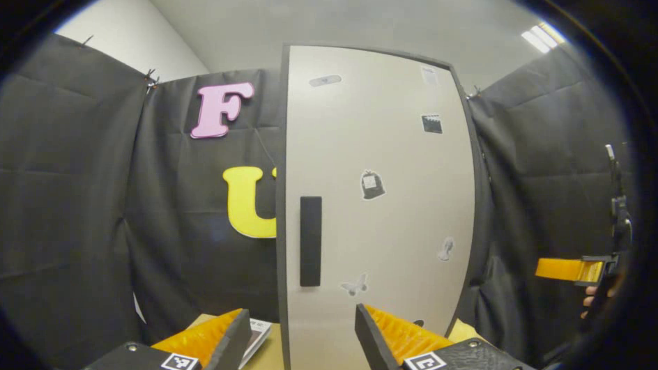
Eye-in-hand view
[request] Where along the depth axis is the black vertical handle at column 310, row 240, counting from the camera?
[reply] The depth is 12.9 inches.
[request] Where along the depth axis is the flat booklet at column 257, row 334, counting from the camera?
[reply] The depth is 22.1 inches.
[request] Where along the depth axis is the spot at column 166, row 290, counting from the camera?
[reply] The depth is 28.0 inches.
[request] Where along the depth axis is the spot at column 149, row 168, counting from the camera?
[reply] The depth is 31.4 inches.
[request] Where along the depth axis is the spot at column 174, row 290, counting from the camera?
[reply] The depth is 28.7 inches.
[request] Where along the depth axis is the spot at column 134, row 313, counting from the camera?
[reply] The depth is 20.9 inches.
